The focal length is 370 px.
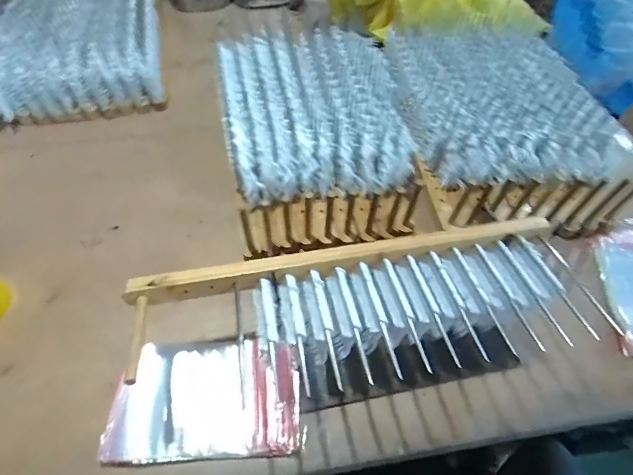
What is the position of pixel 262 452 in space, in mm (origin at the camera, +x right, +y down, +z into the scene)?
(-60, 240, 406)

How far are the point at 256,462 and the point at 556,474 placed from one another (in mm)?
1115

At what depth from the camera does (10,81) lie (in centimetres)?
67.8

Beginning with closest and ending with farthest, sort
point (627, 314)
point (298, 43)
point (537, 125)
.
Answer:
1. point (627, 314)
2. point (537, 125)
3. point (298, 43)

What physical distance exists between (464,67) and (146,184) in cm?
62.5

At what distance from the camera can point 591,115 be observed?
620mm

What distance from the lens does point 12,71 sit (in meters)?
0.68

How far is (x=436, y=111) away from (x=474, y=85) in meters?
0.10

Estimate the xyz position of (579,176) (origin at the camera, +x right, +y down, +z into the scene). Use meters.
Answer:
(0.434, -0.101, 0.615)

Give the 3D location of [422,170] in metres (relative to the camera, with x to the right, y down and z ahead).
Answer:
(0.191, -0.122, 0.670)

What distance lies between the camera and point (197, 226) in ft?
1.99

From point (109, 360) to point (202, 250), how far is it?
0.20 m

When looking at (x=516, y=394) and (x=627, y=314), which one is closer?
(x=516, y=394)

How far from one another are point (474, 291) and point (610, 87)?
2.929ft

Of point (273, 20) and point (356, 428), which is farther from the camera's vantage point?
point (273, 20)

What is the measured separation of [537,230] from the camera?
1.466 feet

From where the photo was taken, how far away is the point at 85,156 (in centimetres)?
68.1

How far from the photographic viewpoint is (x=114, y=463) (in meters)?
0.39

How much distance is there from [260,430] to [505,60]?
761 mm

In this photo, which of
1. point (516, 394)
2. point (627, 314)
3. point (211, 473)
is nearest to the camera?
point (211, 473)

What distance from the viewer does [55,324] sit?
50.2 centimetres

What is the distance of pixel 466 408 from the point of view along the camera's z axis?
45.4 cm

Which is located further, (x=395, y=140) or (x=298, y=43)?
(x=298, y=43)
